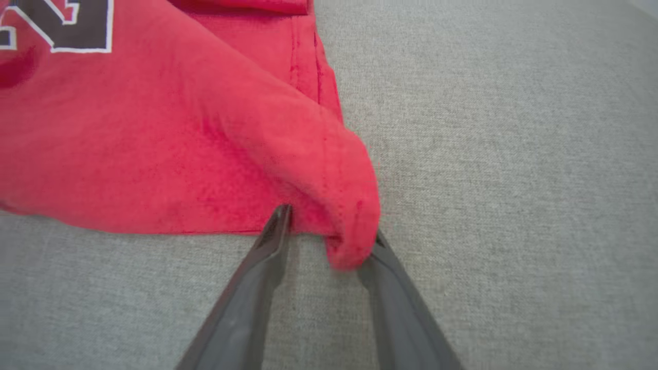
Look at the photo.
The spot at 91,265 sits 0.11 m from the camera.
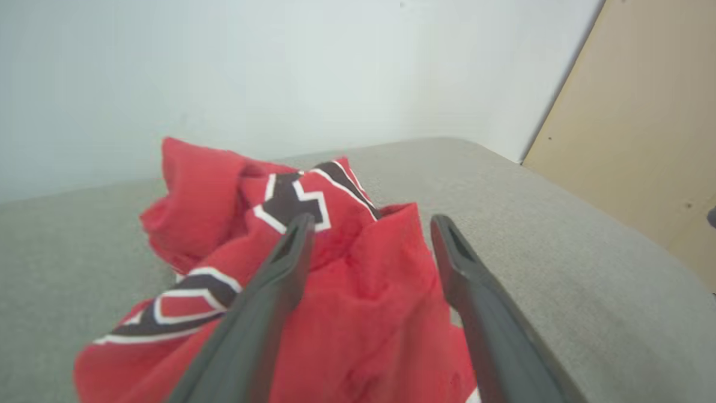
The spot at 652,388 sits 0.21 m from the camera.
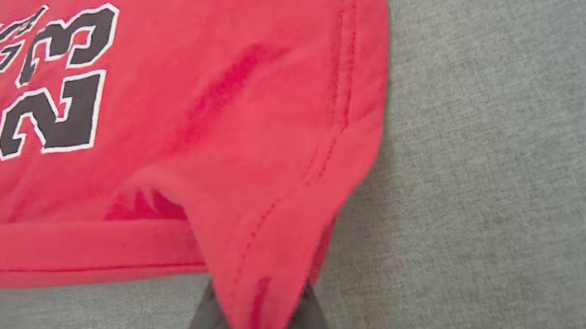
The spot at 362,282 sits 0.13 m from the camera.
